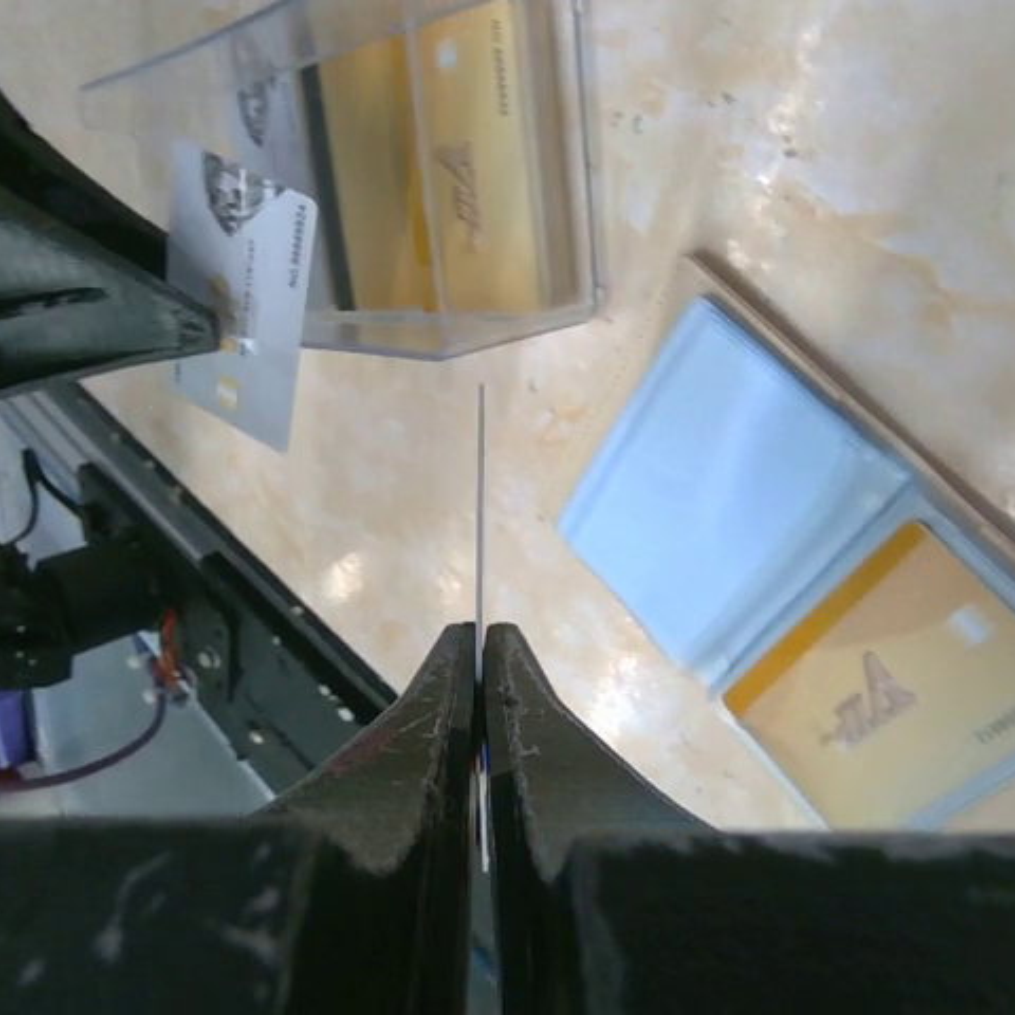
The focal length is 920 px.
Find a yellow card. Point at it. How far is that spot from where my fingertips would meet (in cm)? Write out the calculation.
Where the fingertips would meet: pixel (483, 640), depth ≈ 14.9 cm
Yellow card: pixel (914, 686), depth ≈ 22.6 cm
Forward = object depth − fingertip depth = 22.6 − 14.9 = 7.7 cm
Right of the fingertips ≈ 10.5 cm
Down from the fingertips ≈ 2.2 cm
Distance = √(forward² + right² + down²) = √(7.7² + 10.5² + 2.2²) = 13.2 cm
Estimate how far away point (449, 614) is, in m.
0.37
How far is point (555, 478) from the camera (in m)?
0.31
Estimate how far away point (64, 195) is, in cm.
27.9
